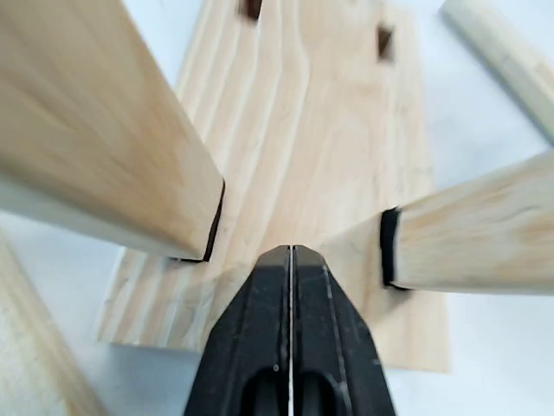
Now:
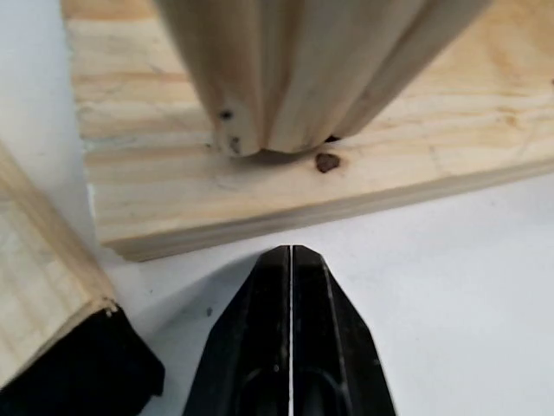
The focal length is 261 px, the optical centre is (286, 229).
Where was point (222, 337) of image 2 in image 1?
on the gripper
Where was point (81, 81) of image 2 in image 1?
[128, 326]
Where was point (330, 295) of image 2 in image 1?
on the gripper
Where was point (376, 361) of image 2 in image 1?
on the gripper
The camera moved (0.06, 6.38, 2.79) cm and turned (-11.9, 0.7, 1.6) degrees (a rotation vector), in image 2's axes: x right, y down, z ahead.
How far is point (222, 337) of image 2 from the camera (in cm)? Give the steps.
Same point in image 1: it moves with the camera, so can't triangulate
Estimated depth ≈ 6.0 cm
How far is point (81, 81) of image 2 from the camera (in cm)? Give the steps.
Same point in image 1: (128, 326)
Lens distortion: small
With the camera's turn undone = (128, 326) rotated by (11.9, -0.7, -1.6) degrees = (134, 273)
Shift in y = 273 − 81 = 192 px
Pixels from centre = 273 − 229 = 44 px
Depth = (focal length × move down − pixels from centre × move ahead) ÷ shift = (261 × 6.38 − 44 × 2.79) ÷ 192 = (1665.18 − 122.76) ÷ 192 = 1542.42 ÷ 192 = 8.0 cm
